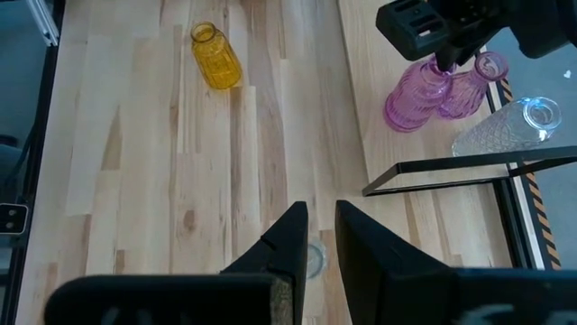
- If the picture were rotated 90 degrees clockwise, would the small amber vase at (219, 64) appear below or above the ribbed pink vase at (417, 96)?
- Above.
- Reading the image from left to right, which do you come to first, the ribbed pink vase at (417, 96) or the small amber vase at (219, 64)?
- The small amber vase.
